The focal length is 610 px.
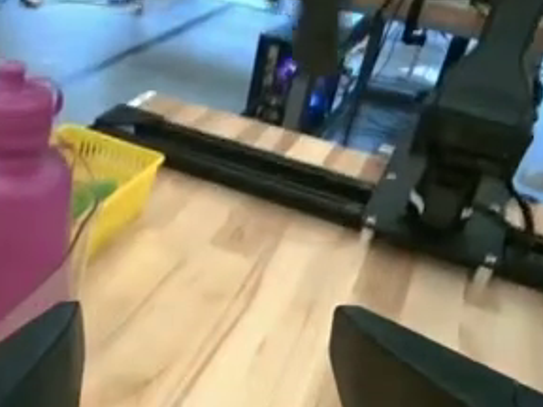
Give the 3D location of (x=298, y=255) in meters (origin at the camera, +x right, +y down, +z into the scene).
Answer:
(0.023, 0.048, 0.573)

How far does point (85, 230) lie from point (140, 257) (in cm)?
13.9

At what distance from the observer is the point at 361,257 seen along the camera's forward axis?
59.3 cm

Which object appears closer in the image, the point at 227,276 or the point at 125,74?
the point at 227,276

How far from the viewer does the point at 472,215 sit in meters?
0.628

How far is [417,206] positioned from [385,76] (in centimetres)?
254.8

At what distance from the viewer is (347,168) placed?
74.0 cm

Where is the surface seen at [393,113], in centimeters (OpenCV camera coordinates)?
(52.5, -39.7, 287.9)

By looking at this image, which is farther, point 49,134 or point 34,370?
point 49,134

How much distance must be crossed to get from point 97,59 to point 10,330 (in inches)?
127.94

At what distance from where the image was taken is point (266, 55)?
249.1 centimetres

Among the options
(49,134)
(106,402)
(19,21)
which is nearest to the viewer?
(49,134)

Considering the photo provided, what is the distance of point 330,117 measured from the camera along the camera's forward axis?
2.481m

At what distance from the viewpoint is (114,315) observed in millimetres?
453

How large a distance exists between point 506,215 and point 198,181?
1.038ft

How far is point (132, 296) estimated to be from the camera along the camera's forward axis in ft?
1.567

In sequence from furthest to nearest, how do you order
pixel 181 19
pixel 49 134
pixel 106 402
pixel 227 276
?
pixel 181 19, pixel 227 276, pixel 106 402, pixel 49 134

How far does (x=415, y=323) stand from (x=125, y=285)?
238 mm

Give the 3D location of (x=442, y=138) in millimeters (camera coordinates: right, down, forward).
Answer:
(143, -55, 560)

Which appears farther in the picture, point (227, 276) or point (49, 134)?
point (227, 276)

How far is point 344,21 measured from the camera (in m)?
0.253

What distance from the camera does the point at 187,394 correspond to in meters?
0.404

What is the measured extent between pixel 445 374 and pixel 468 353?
17.65 inches
